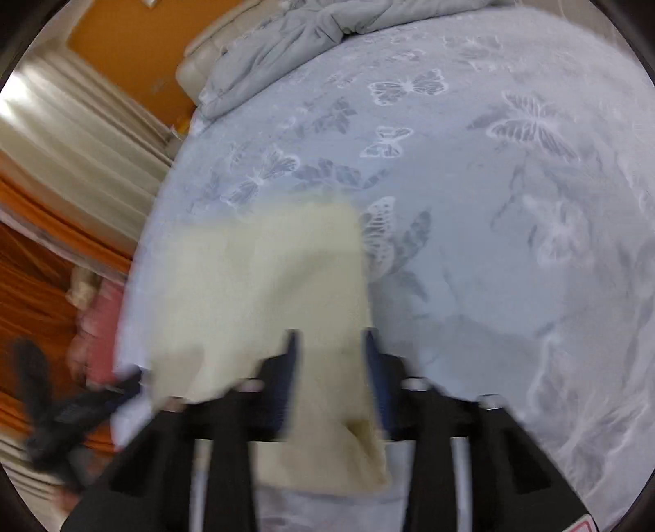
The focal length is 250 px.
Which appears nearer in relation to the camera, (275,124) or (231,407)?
(231,407)

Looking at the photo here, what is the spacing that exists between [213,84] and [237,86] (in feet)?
1.107

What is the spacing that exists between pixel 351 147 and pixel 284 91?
46.2cm

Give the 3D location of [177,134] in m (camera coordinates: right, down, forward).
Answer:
(-1.127, -1.045, 1.424)

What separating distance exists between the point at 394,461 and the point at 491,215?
0.672 ft

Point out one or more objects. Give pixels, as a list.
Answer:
- cloth [266,278]
- duvet [287,53]

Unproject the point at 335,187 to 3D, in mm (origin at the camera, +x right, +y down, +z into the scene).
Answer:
(8, -101, 279)

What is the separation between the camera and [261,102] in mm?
616

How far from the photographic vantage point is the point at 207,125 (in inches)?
31.14

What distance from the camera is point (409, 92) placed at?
0.954ft

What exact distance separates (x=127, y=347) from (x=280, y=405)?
59.9 cm

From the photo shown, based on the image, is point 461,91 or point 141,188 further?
point 141,188

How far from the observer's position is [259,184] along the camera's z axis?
37.4 centimetres

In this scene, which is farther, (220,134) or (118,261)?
(118,261)

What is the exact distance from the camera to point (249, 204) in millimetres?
361

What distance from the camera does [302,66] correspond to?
0.625 metres

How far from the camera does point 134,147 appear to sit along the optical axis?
1242 millimetres

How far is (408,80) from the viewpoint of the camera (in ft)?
1.010
